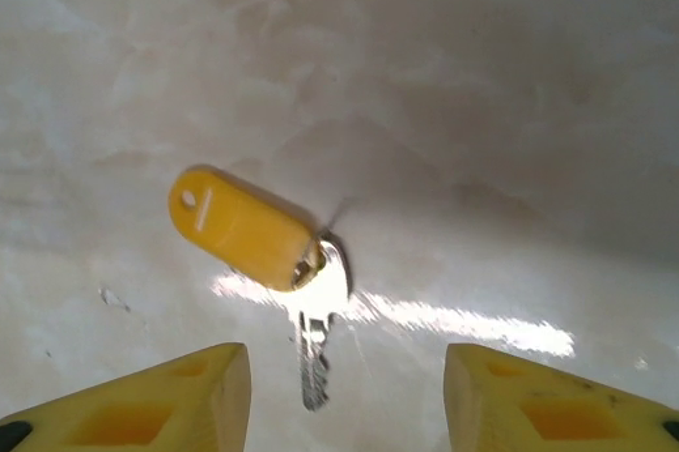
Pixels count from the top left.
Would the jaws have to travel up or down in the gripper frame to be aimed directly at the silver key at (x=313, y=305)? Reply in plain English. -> Move the gripper down.
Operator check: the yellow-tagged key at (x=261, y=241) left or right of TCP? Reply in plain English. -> Confirmed: left.
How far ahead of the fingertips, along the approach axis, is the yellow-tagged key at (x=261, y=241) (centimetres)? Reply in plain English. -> 5.1 centimeters from the fingertips.
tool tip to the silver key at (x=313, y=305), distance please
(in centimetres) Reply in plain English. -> roughly 5.0 centimeters
